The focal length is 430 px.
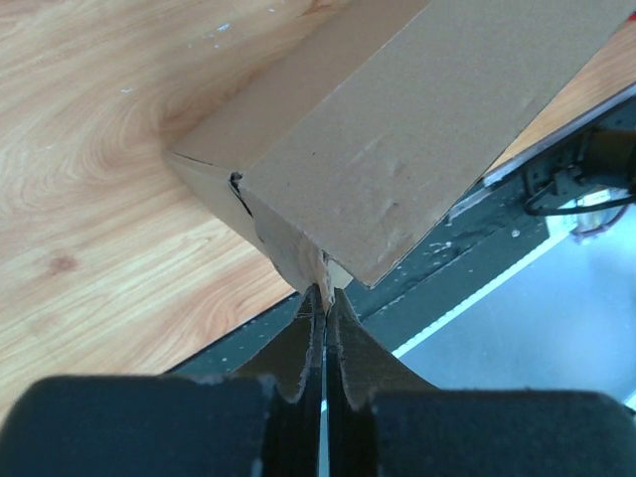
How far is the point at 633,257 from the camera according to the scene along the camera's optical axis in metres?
0.59

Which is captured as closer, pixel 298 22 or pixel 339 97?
pixel 339 97

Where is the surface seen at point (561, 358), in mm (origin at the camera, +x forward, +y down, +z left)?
(580, 166, -338)

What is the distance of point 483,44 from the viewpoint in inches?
6.33

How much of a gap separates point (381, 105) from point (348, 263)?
6.3 centimetres

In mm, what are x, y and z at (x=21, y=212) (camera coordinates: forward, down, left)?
(280, -17, 192)

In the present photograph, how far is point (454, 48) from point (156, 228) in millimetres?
240

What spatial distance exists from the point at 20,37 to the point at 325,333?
0.906 ft

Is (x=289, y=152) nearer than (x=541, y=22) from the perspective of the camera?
Yes

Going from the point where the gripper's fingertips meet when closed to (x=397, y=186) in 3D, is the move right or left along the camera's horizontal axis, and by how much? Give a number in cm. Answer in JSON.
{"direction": "right", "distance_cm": 2.2}

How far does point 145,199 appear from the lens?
309 mm

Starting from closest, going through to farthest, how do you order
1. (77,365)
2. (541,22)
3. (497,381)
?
(541,22)
(77,365)
(497,381)

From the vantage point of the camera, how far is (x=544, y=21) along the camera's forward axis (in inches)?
6.41

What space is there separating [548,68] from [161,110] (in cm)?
24.2

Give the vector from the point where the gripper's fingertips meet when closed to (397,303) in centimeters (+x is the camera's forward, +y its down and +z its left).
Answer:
(27.6, 4.6, -7.6)

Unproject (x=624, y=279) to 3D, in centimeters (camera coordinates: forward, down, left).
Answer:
(59.5, 5.9, -43.8)

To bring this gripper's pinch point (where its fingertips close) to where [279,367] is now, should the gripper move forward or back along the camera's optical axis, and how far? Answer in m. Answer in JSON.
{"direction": "back", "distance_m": 0.070}

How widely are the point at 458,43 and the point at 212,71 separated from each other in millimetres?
197

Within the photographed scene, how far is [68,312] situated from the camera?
30.7 centimetres

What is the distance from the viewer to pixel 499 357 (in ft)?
1.71

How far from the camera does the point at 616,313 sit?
610 mm

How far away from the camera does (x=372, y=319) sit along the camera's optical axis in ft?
1.36

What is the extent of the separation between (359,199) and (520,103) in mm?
69

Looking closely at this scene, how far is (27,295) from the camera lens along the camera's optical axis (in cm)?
29.4

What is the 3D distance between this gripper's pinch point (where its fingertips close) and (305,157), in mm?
47

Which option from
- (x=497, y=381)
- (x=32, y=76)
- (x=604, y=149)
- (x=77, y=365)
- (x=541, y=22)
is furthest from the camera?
(x=497, y=381)

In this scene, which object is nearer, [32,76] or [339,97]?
[339,97]
